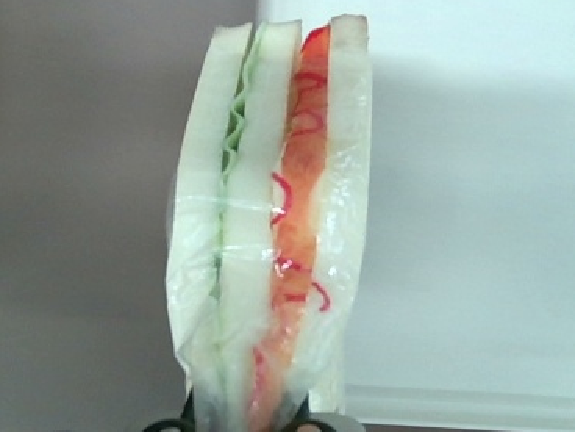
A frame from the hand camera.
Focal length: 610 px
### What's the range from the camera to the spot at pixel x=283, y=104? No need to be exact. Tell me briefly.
Estimated at 16cm.

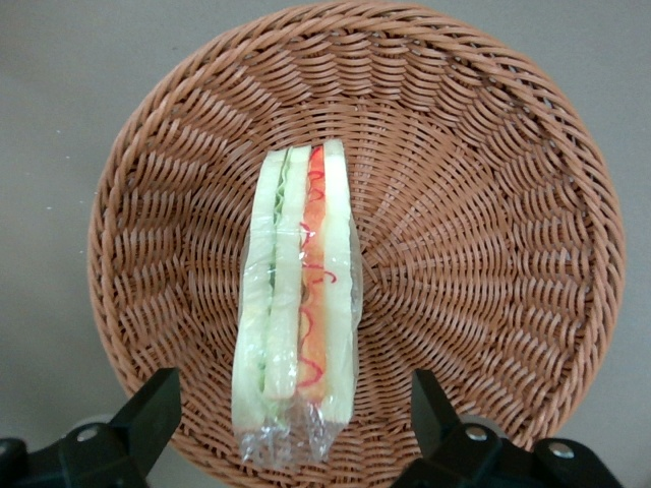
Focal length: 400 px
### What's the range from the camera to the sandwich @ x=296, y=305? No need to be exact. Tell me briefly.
Estimated at 17cm.

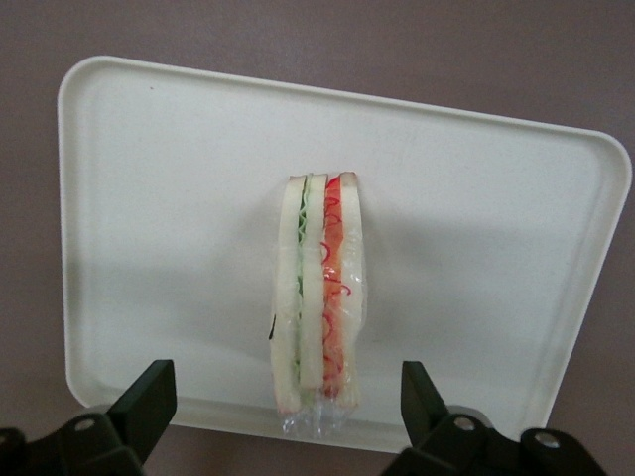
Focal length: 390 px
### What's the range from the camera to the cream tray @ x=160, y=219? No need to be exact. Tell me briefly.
Estimated at 27cm.

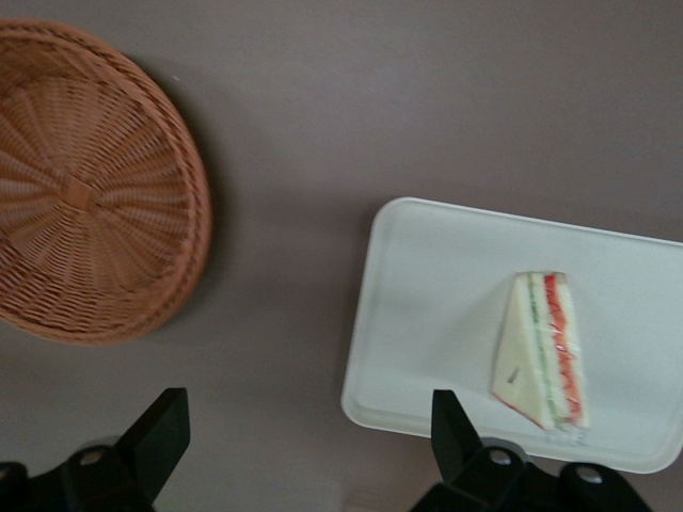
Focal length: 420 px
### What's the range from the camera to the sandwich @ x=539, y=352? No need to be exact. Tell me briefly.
Estimated at 37cm.

